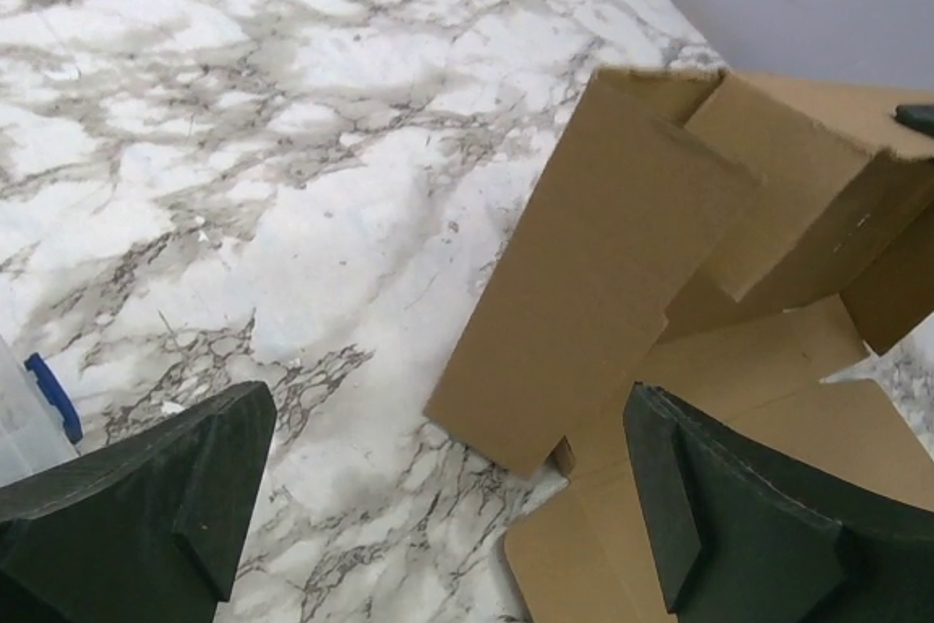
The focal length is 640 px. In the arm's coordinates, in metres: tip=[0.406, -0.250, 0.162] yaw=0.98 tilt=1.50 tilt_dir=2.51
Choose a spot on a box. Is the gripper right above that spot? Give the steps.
Box: at (727, 260)
Spot straight below the gripper: (311, 553)
Offset right in the picture ≈ 0.098 m
Offset up in the picture ≈ 0.072 m
Picture right, in the arm's axes = (cos(yaw), sin(yaw)) = (cos(0.98), sin(0.98)) = (0.557, 0.830)
Picture up, in the arm's axes = (-sin(yaw), cos(yaw)) = (-0.830, 0.557)
Move = offset right × picture right + offset up × picture up = 0.098 × (0.557, 0.830) + 0.072 × (-0.830, 0.557) = (-0.005, 0.121) m
New position = tip + move = (0.406, -0.250) + (-0.005, 0.121) = (0.401, -0.129) m
Length of the move = √((-0.005)² + 0.121²) = 0.121 m
Lined up (within 0.02 m)? 0.121 ≥ 0.02, so no
